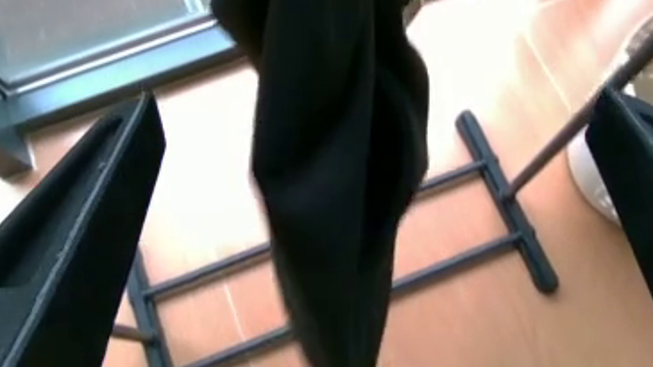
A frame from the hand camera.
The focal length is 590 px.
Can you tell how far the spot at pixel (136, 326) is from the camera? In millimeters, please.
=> 1120 mm.
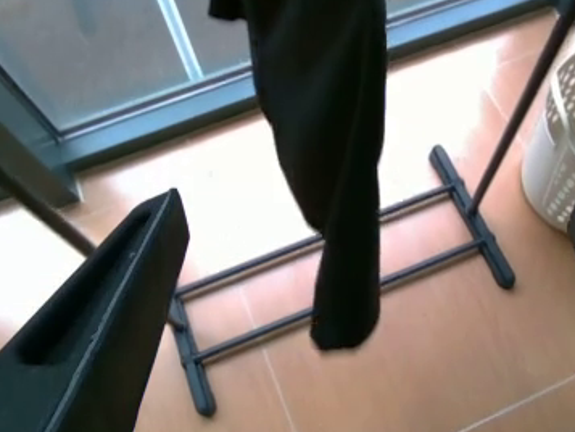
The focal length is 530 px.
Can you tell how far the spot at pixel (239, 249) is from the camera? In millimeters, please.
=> 1277 mm.
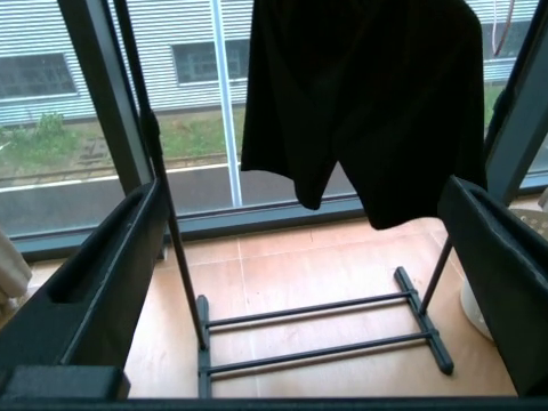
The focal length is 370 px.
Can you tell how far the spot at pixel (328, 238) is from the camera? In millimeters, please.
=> 1526 mm.
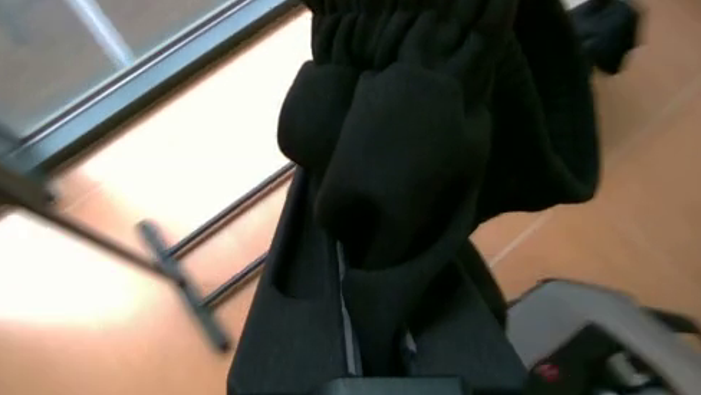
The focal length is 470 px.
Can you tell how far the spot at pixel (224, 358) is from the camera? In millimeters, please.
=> 1118 mm.
